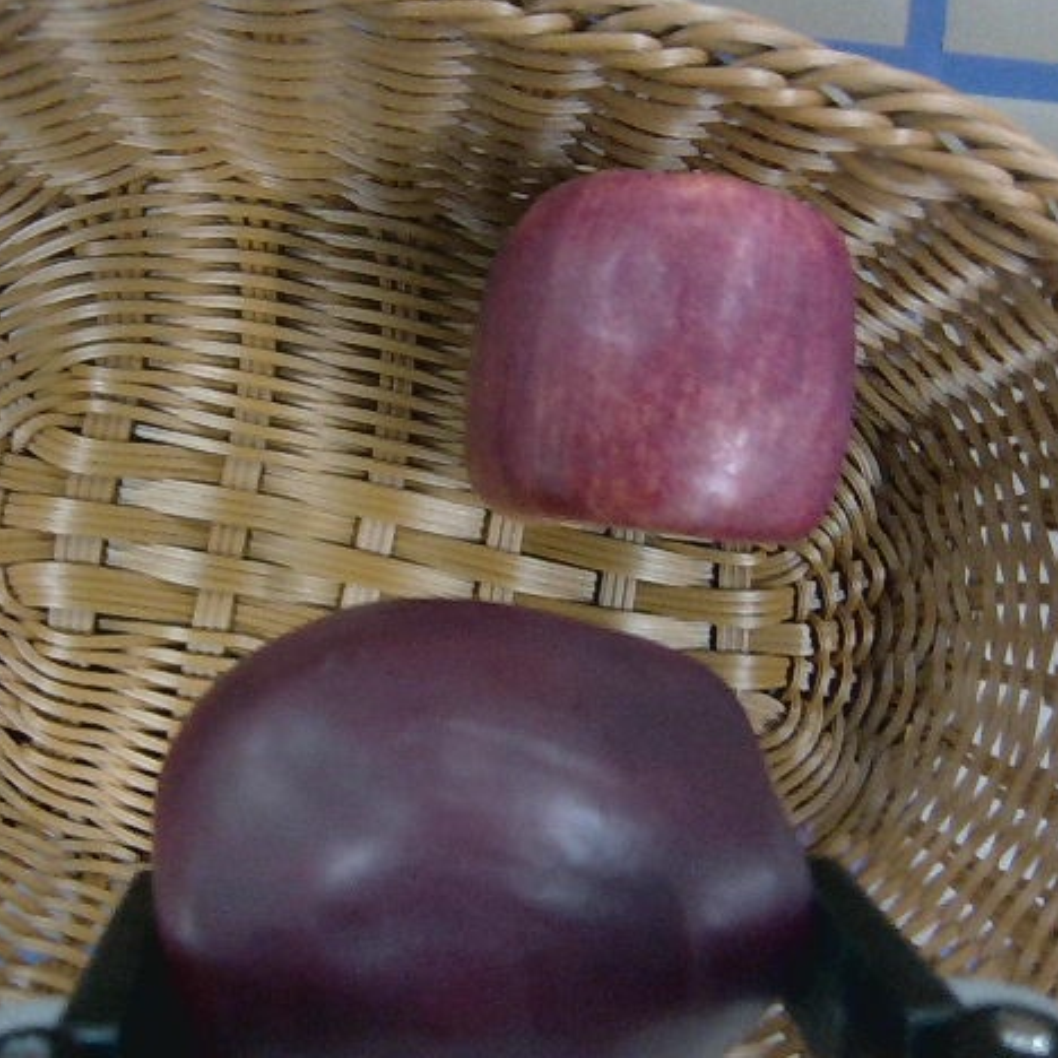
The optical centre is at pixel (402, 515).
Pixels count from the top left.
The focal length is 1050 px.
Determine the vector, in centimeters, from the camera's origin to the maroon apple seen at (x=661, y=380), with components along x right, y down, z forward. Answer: (4.5, -2.3, 18.2)
